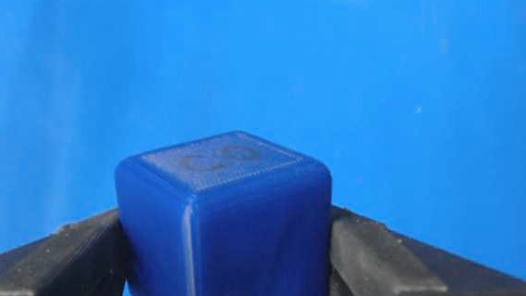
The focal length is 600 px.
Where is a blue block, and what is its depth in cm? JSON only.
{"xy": [225, 243], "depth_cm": 12.0}
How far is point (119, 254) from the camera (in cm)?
13.4
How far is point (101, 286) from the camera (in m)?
0.128
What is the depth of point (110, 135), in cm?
35.8
